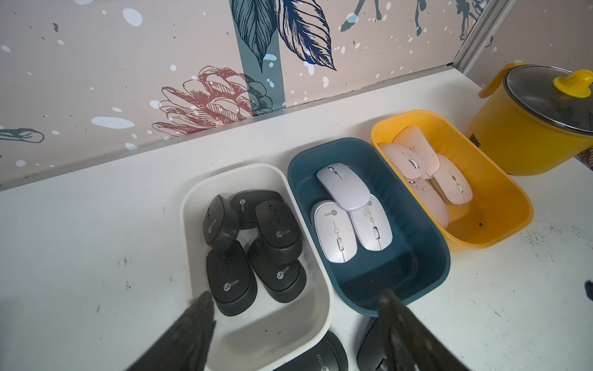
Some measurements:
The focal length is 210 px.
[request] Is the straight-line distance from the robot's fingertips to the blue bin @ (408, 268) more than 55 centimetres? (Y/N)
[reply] N.
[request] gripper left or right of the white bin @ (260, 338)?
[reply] Right.
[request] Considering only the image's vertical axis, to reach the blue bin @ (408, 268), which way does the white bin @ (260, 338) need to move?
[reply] Up.
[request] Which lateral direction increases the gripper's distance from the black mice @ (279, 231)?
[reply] Right.
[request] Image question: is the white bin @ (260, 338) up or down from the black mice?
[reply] Down.
